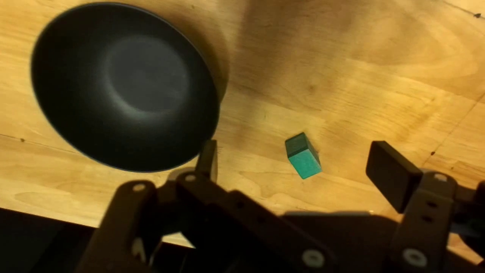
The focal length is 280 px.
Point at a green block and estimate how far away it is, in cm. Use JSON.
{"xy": [304, 157], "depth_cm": 31.5}
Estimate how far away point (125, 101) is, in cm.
32.5
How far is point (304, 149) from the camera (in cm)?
31.1
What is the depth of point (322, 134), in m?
0.341
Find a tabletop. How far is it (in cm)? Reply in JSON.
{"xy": [360, 94], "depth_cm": 31.4}
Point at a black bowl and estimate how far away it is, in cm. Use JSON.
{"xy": [148, 76], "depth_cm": 31.0}
